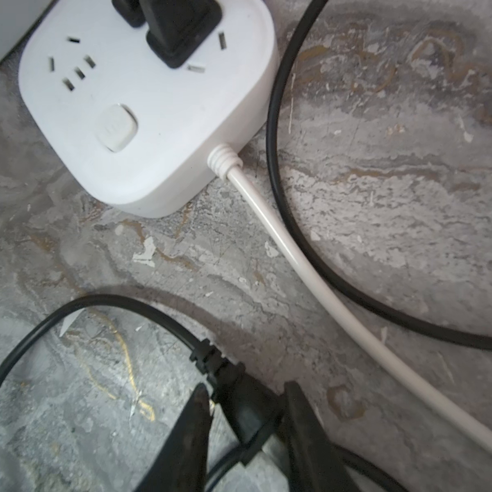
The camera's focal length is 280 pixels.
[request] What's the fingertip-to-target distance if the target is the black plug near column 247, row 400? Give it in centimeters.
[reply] 0.4 cm
